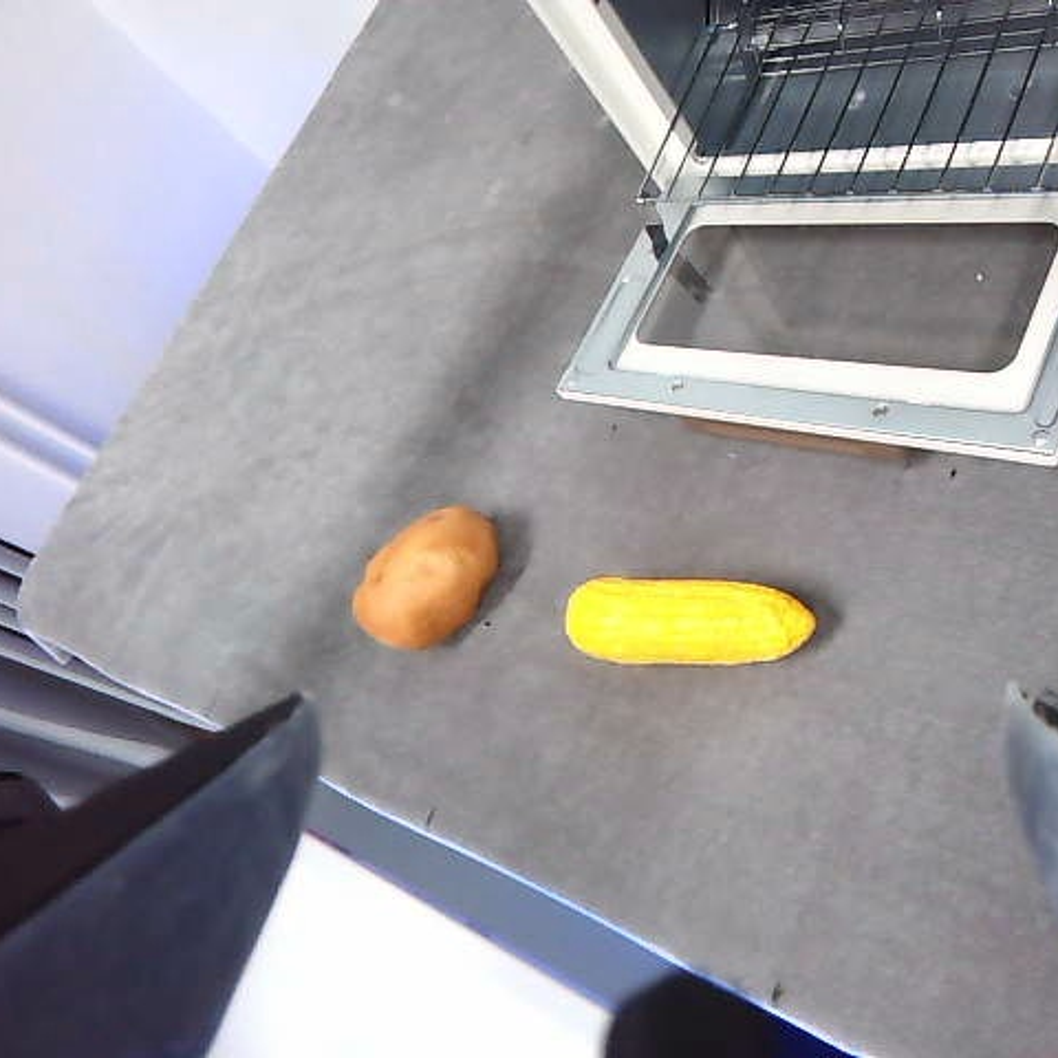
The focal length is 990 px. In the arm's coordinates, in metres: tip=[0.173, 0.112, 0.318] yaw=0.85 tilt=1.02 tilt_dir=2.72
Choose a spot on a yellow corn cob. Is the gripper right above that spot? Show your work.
Yellow corn cob: at (629, 622)
Where the gripper would land: (1029, 1012)
Gap right in the image ≈ -0.150 m
Gap up in the image ≈ 0.173 m
Image right, in the arm's axes = (cos(yaw), sin(yaw)) = (cos(0.85), sin(0.85)) = (0.660, 0.751)
Image up, in the arm's axes = (-sin(yaw), cos(yaw)) = (-0.751, 0.660)
Move = gap right × image right + gap up × image up = -0.150 × (0.660, 0.751) + 0.173 × (-0.751, 0.660) = (-0.229, 0.002) m
New position = tip + move = (0.173, 0.112) + (-0.229, 0.002) = (-0.056, 0.114) m
Distance to move = √((-0.229)² + 0.002²) = 0.229 m
Lined up (within 0.02 m)? 0.229 ≥ 0.02, so no
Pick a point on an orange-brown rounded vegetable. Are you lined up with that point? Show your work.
Orange-brown rounded vegetable: at (419, 589)
Where the gripper would land: (1029, 1012)
Gap right in the image ≈ -0.279 m
Gap up in the image ≈ 0.221 m
Image right, in the arm's axes = (cos(yaw), sin(yaw)) = (cos(0.85), sin(0.85)) = (0.660, 0.751)
Image up, in the arm's axes = (-sin(yaw), cos(yaw)) = (-0.751, 0.660)
Move = gap right × image right + gap up × image up = -0.279 × (0.660, 0.751) + 0.221 × (-0.751, 0.660) = (-0.350, -0.064) m
New position = tip + move = (0.173, 0.112) + (-0.350, -0.064) = (-0.177, 0.048) m
Distance to move = √((-0.350)² + (-0.064)²) = 0.356 m
Lined up (within 0.02 m)? 0.356 ≥ 0.02, so no
